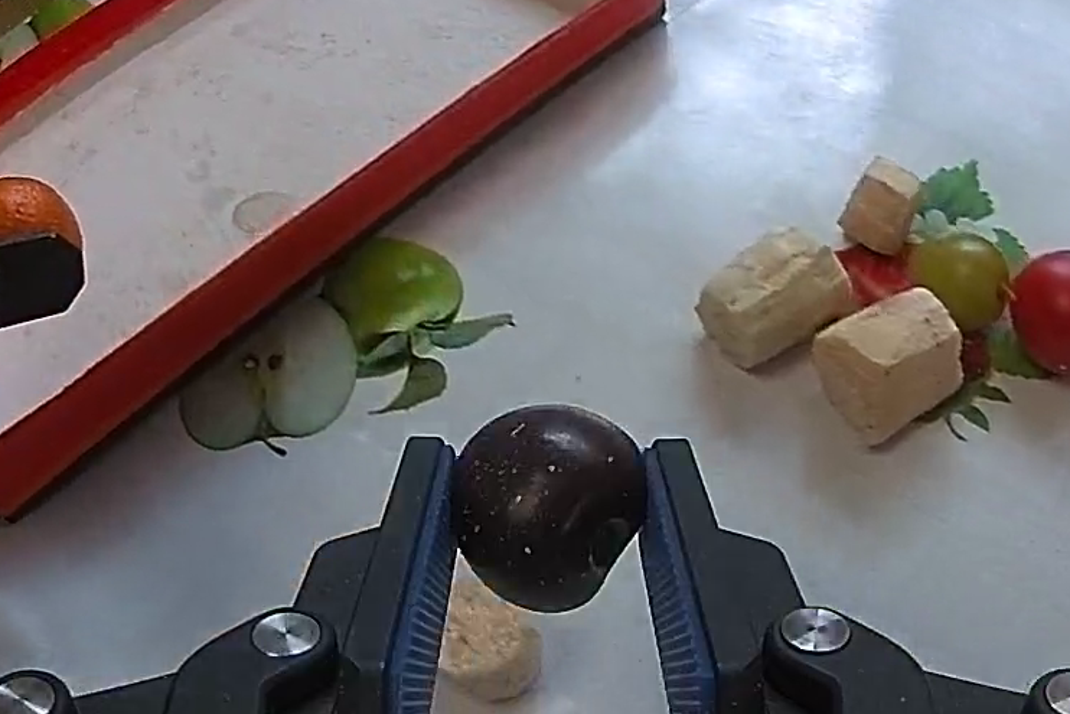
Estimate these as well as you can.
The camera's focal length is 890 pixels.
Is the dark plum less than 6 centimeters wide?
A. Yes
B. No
A. Yes
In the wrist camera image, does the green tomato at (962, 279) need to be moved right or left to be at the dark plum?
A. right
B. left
B. left
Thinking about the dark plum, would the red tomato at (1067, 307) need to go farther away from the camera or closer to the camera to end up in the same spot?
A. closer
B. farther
A. closer
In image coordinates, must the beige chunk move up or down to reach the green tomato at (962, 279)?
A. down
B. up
B. up
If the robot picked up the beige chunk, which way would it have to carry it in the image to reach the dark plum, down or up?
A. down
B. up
B. up
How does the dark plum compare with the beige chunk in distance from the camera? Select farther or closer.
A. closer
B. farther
A. closer
